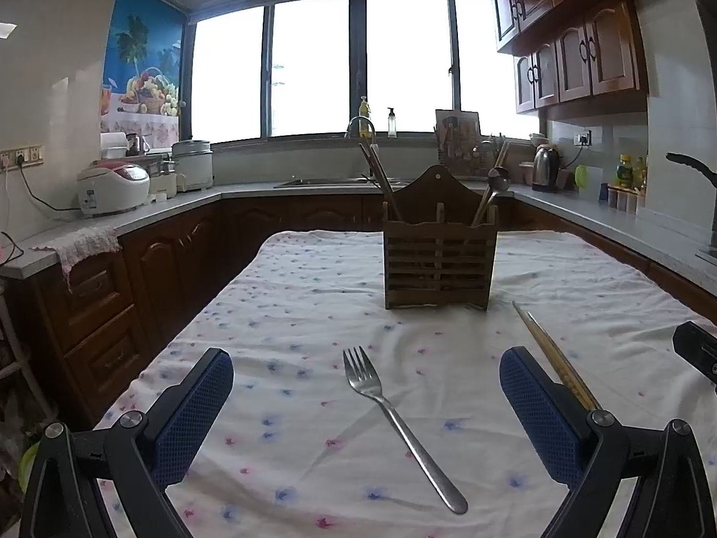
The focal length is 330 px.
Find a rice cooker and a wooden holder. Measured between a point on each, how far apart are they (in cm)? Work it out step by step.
Rice cooker: pixel (111, 186), depth ≈ 99.9 cm
Wooden holder: pixel (436, 263), depth ≈ 43.3 cm
Offset in the image plane ≈ 116.4 cm
Depth offset = 99.9 - 43.3 = 56.6 cm
Total distance = sqrt(offset in the image plane^2 + depth offset^2) = sqrt(116.4^2 + 56.6^2) = 129.4 cm
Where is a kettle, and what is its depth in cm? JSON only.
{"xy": [547, 160], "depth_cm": 139.1}
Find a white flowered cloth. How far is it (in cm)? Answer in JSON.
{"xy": [301, 484], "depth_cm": 18.7}
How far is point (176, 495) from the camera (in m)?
0.159
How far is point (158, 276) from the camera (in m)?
1.049
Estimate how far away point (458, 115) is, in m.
1.773
